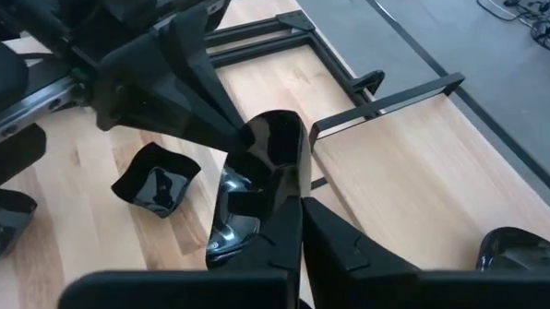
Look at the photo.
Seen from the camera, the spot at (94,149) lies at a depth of 438 mm.
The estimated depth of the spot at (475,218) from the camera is 291 mm.
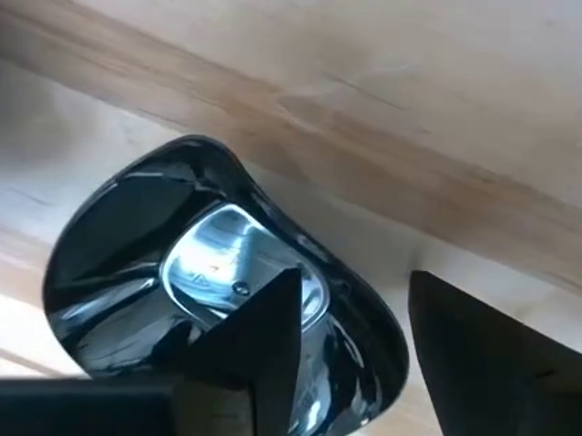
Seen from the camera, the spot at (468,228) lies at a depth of 100 mm.
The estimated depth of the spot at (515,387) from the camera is 60 mm.
